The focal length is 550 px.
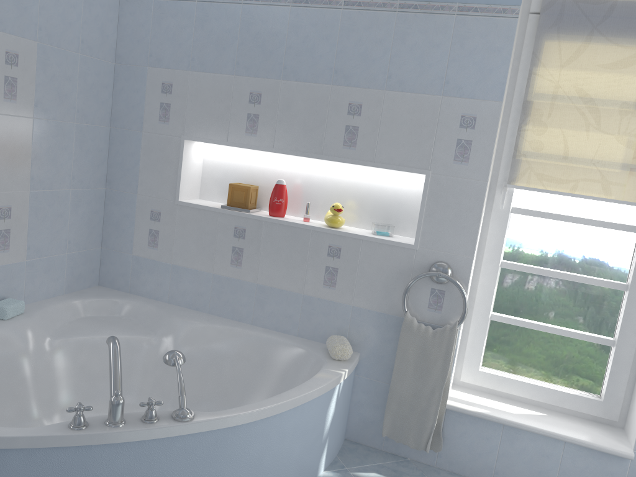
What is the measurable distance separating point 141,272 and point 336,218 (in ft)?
3.77

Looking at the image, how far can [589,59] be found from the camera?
7.60 ft

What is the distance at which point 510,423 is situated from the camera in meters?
2.38

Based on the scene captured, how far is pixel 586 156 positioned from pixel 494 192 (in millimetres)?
406

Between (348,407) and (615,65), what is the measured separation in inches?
75.2

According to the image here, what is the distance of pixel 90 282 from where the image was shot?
120 inches

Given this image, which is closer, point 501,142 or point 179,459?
point 179,459

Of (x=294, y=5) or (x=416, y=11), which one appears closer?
(x=416, y=11)

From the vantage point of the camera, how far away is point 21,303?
98.6 inches

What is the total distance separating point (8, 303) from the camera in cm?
246

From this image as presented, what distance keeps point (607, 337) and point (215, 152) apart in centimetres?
212

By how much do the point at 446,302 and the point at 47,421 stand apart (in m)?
1.83

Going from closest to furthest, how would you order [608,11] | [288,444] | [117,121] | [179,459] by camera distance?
[179,459] → [288,444] → [608,11] → [117,121]

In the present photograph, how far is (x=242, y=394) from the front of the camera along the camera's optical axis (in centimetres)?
265

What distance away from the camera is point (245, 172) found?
2937 mm

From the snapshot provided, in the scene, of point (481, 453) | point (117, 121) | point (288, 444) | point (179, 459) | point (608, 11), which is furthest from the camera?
point (117, 121)

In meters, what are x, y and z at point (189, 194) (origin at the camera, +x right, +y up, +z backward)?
(-0.69, 0.24, -2.95)

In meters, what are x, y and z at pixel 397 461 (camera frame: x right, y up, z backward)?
(0.37, -1.04, -2.56)

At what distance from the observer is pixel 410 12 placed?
2.38 m

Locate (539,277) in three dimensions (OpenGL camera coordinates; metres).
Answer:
(1.01, -0.18, -2.51)

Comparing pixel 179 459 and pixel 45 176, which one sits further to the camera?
pixel 45 176

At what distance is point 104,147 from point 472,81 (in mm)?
1913

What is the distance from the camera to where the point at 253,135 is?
2691 millimetres
